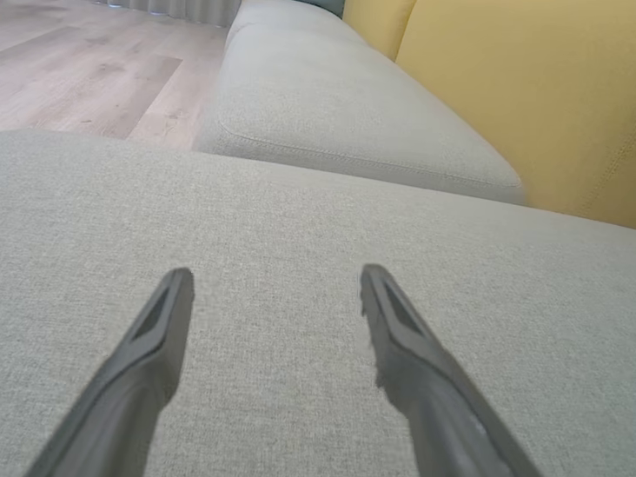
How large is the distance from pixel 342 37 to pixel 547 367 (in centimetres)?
149.9

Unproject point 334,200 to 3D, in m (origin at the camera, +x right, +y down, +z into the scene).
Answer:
(0.015, -0.037, 0.412)

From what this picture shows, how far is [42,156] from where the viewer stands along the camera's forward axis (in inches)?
14.63

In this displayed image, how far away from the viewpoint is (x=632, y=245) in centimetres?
49.7

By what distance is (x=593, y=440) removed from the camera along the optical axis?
246 mm

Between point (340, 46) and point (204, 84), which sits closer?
point (340, 46)

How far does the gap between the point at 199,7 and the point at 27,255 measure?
12.067 ft

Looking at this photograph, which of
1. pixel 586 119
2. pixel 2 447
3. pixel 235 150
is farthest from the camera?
pixel 586 119

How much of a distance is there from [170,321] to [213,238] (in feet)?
0.758

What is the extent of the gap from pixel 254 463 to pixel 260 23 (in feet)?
5.182

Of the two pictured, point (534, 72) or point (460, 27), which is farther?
point (460, 27)

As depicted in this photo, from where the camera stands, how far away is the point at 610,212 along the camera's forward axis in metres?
0.706

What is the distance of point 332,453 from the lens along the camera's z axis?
202mm

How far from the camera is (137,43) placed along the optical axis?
2.347 m

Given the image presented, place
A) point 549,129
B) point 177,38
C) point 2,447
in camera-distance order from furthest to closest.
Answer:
point 177,38
point 549,129
point 2,447

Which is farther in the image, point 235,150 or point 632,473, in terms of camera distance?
point 235,150

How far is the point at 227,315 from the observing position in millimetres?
251

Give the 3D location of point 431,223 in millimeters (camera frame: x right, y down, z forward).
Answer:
(105, -14, 410)

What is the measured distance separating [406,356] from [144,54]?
8.260 feet

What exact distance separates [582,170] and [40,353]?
2.548 ft

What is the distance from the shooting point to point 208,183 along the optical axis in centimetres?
38.5

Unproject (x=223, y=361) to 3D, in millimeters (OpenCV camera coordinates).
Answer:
(-51, 67, 225)

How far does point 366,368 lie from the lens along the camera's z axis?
245 millimetres
